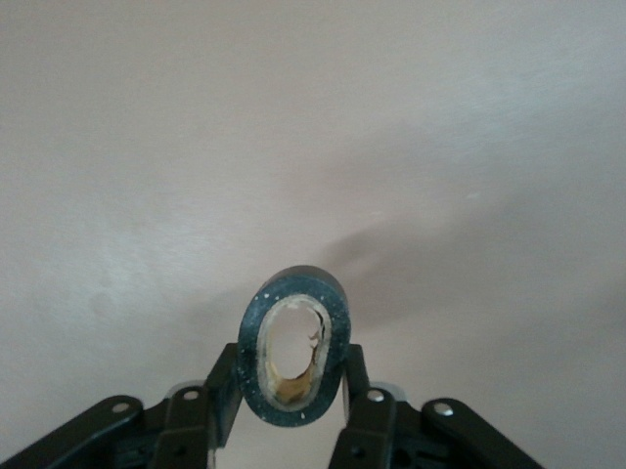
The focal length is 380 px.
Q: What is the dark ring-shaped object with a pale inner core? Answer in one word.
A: Tape
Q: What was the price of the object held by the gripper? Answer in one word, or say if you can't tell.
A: Unknown
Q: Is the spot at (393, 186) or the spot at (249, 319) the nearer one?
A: The spot at (249, 319).
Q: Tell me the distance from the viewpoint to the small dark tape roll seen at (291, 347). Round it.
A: 23cm.
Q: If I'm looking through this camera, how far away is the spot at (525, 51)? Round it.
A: 22cm.
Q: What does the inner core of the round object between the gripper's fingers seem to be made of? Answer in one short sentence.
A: It seems to be made of cardboard.
